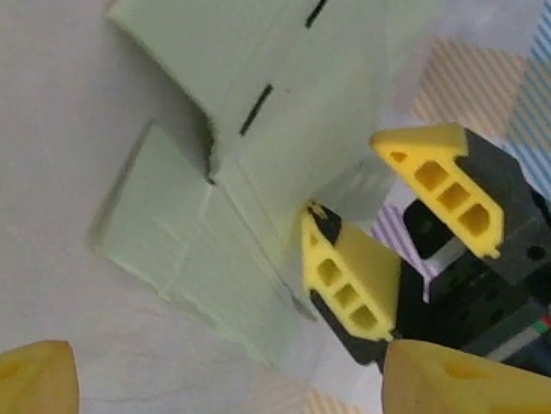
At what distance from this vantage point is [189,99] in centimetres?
15.8

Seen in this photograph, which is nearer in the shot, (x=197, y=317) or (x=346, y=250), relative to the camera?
(x=197, y=317)

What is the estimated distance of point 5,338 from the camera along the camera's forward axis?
120 millimetres

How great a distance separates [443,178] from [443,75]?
38.2 cm

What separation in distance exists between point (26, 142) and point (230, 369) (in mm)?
182

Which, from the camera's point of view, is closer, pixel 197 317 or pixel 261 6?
pixel 261 6

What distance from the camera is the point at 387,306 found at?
0.26 metres

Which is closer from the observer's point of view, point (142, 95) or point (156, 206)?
point (142, 95)

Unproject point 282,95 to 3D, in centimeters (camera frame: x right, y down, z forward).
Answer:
(0.2, -4.0, 21.4)

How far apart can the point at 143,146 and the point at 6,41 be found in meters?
0.05

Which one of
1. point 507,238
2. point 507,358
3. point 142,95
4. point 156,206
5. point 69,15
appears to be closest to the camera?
point 69,15

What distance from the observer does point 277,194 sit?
9.70 inches

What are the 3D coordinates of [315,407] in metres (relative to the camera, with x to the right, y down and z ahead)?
(0.034, 0.171, 0.538)

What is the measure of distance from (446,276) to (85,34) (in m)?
0.23

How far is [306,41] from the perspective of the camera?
0.703ft

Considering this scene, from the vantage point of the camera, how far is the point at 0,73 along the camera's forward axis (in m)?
0.10

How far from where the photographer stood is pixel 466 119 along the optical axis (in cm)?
57.2

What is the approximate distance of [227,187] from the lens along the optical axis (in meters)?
0.20

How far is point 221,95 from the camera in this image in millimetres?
163

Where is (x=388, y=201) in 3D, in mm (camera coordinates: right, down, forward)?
(103, -6, 563)

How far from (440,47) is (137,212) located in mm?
510

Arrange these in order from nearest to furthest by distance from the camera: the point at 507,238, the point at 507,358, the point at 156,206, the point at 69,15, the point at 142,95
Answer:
the point at 69,15 < the point at 142,95 < the point at 156,206 < the point at 507,238 < the point at 507,358
